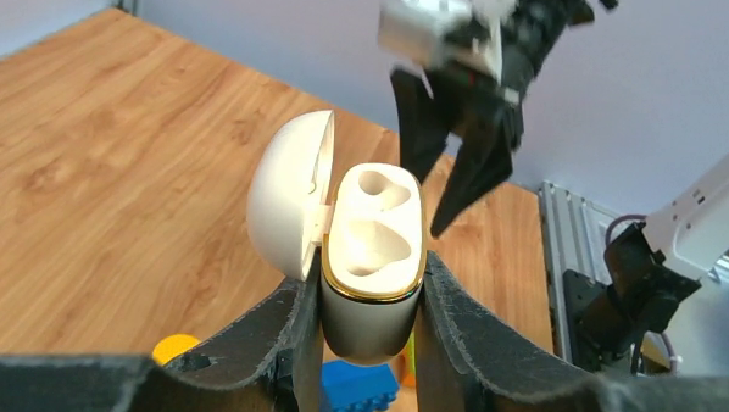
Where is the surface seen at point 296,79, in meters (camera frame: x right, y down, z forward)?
(-0.109, -0.203, 0.848)

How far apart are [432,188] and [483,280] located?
6.44 inches

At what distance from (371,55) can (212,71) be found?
0.235 m

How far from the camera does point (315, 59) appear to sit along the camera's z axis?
2.694 ft

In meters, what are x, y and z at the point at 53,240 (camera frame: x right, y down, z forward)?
(-0.271, 0.030, 0.463)

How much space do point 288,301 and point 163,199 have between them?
18.83 inches

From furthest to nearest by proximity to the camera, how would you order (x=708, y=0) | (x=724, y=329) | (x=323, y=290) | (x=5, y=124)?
(x=724, y=329) → (x=708, y=0) → (x=5, y=124) → (x=323, y=290)

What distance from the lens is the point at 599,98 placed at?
0.766 metres

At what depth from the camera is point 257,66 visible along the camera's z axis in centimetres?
85.0

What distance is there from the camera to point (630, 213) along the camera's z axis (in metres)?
0.866

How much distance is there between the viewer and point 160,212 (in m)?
0.529

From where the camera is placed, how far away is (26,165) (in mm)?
512

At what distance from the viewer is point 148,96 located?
0.656 meters

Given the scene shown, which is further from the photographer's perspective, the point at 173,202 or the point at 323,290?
the point at 173,202

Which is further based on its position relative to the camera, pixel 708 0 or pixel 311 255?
pixel 708 0

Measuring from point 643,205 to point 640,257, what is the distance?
366 millimetres

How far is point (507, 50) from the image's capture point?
0.351 m

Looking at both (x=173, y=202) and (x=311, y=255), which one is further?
(x=173, y=202)

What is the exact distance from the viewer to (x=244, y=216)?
56.5cm

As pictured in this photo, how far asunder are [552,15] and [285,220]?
0.321 metres

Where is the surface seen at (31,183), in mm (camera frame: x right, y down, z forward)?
(-312, -21, 498)

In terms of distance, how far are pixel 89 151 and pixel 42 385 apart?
589mm

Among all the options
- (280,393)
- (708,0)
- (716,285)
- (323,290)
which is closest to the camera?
(280,393)
